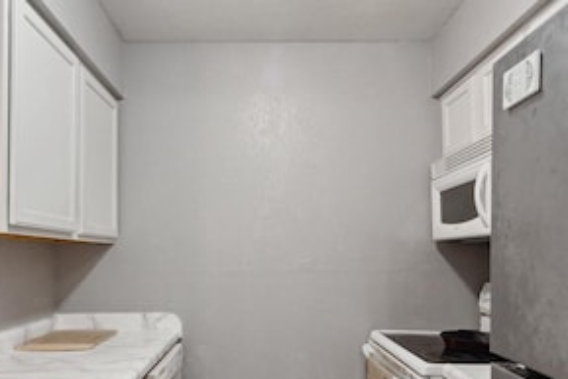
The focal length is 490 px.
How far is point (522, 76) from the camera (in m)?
0.805
